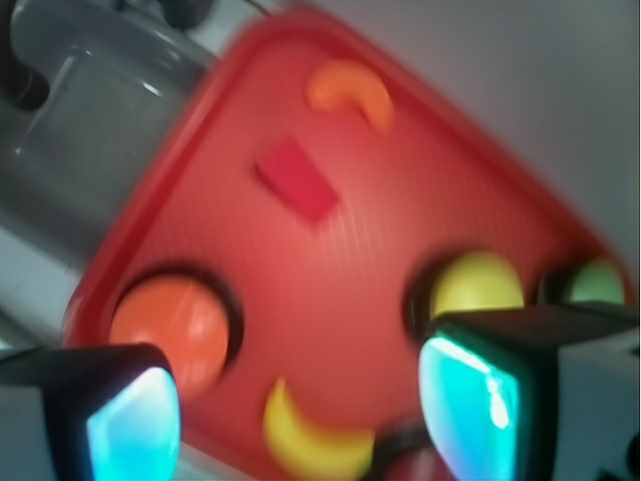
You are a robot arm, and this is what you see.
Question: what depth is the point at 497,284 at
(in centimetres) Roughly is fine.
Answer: 22

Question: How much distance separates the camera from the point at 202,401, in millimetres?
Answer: 228

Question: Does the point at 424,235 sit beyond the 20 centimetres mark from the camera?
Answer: Yes.

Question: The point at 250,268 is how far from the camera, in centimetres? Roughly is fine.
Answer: 23

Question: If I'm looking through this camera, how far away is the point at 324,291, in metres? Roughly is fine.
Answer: 0.24

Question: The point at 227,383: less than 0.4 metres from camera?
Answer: Yes.

